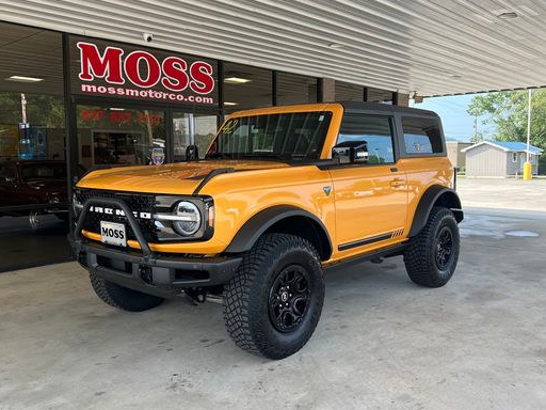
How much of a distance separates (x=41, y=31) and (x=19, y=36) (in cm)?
38

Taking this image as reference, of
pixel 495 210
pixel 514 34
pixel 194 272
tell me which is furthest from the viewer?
pixel 495 210

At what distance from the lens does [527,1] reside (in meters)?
6.19

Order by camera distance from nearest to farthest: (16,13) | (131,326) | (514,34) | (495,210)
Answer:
(131,326), (16,13), (514,34), (495,210)

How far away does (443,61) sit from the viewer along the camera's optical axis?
9.66m

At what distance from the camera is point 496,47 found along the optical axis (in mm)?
8600

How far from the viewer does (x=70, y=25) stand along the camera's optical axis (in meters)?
6.54

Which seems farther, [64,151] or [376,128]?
[64,151]

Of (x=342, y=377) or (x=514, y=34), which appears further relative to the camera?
(x=514, y=34)

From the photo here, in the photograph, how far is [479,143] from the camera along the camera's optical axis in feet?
115

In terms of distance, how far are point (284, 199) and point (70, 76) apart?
4.64 m

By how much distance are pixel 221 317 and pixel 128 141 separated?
4260 mm

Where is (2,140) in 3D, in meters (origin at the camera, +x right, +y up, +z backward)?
(-3.51, 0.84, -6.52)

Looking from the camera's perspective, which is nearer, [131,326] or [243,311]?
[243,311]

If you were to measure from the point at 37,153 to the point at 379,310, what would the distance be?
4987 millimetres

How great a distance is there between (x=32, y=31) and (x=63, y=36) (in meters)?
0.38

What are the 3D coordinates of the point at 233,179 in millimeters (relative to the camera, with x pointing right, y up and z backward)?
(-259, 163, -3231)

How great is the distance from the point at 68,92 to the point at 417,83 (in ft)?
28.6

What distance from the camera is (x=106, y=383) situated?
319 centimetres

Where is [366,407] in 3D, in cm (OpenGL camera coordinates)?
(53, -115, -282)

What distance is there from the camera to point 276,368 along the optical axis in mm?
3351

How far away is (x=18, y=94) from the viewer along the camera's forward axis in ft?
22.8

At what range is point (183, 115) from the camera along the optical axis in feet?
27.0
